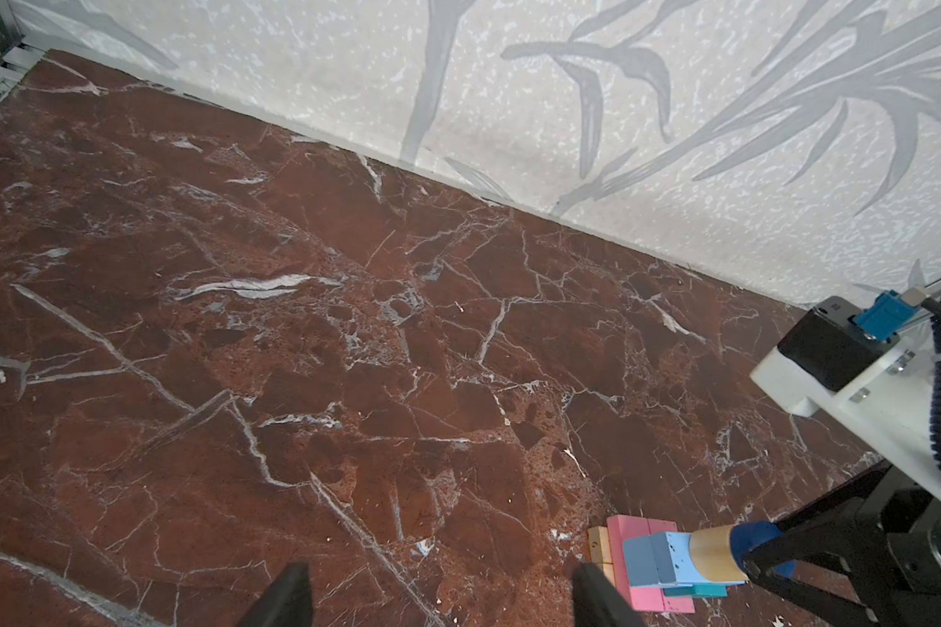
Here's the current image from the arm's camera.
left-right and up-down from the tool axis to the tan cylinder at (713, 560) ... 17.0 cm right / 14.6 cm down
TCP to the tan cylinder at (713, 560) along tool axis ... 12.1 cm
